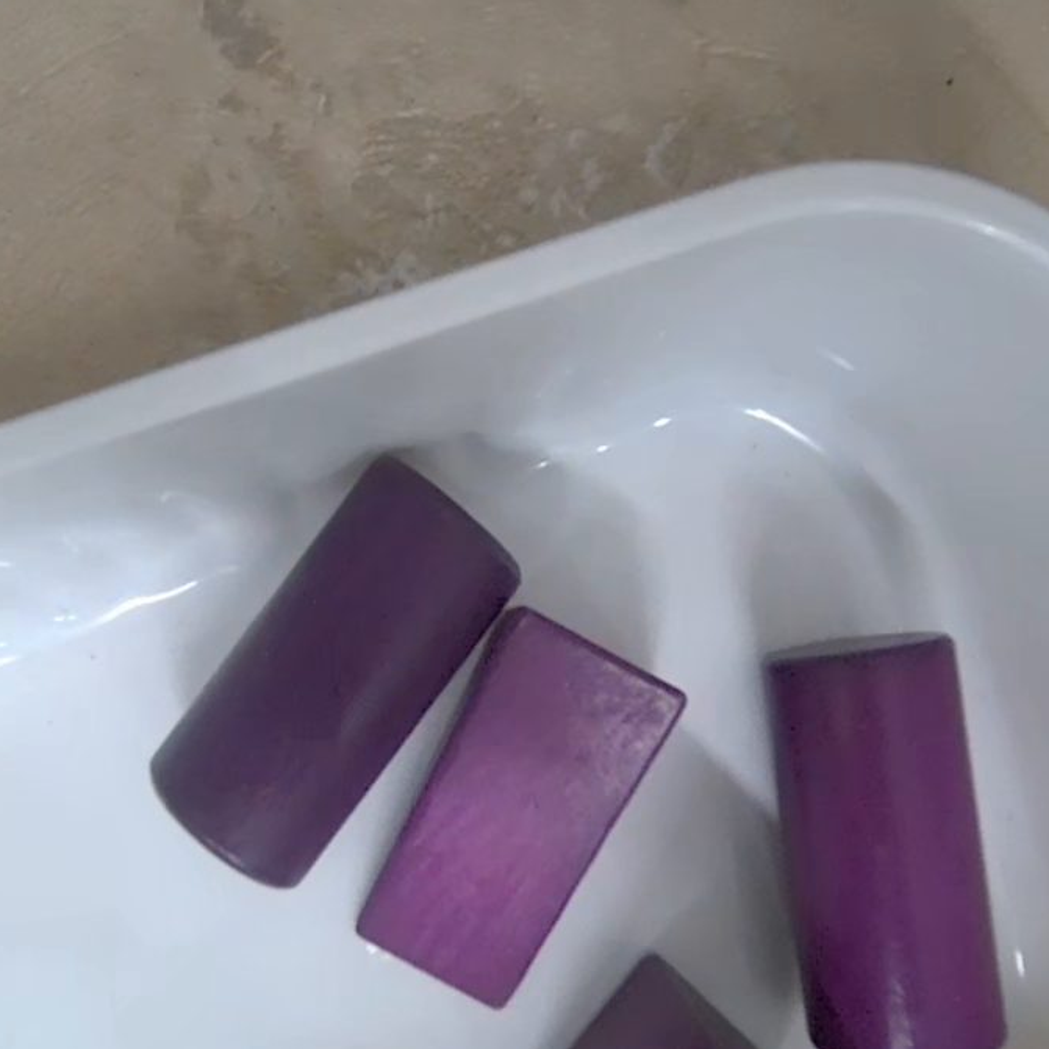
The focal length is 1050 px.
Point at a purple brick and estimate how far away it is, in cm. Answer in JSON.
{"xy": [333, 676], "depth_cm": 15.3}
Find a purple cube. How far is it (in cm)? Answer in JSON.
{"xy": [563, 721], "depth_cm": 16.1}
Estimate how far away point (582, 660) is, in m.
0.158
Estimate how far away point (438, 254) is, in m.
0.185
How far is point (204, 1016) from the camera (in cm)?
18.1
